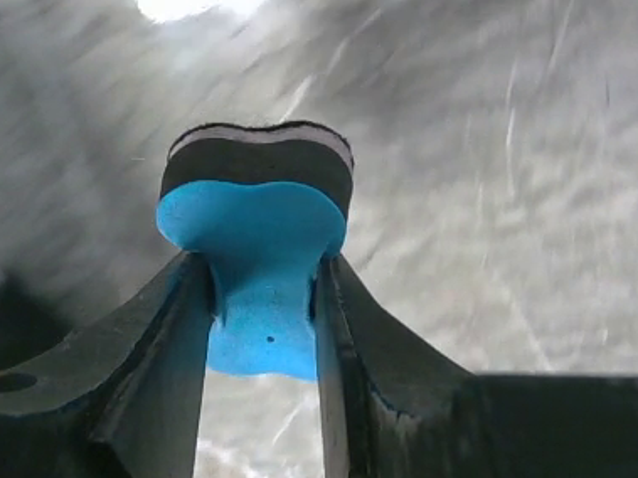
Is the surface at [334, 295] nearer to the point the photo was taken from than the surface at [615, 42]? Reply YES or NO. YES
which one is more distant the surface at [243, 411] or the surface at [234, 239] surface at [243, 411]
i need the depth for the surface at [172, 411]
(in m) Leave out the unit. 0.101
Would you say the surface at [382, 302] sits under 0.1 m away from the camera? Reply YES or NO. NO
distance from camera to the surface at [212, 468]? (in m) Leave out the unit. 0.414
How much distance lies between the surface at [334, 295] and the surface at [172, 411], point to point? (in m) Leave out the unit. 0.032
